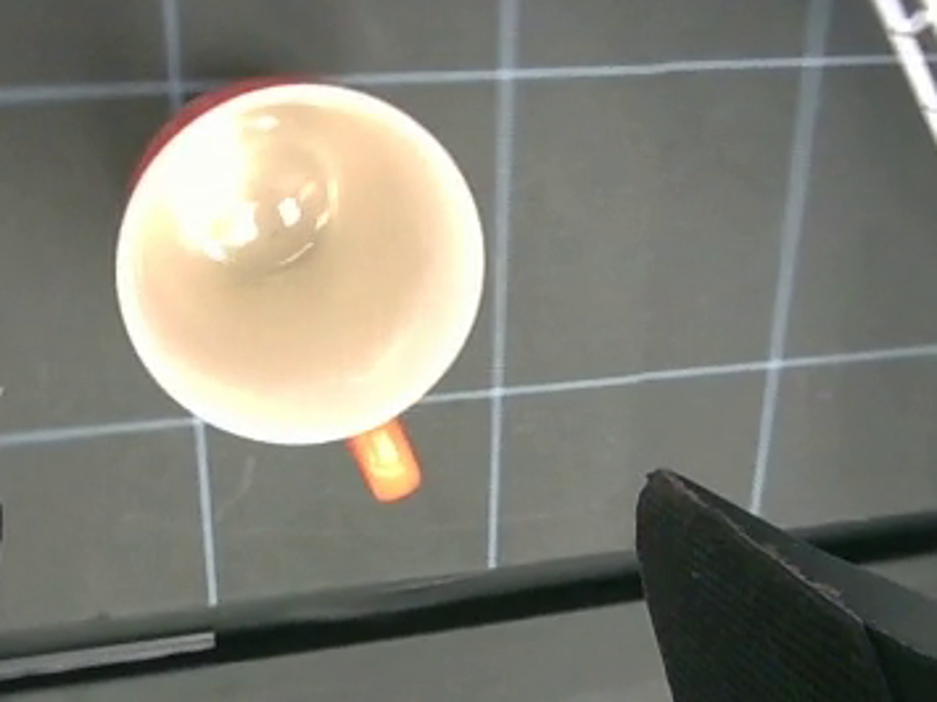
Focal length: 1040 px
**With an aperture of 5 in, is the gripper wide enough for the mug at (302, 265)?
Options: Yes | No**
Yes

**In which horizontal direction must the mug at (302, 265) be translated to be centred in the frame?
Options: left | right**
right

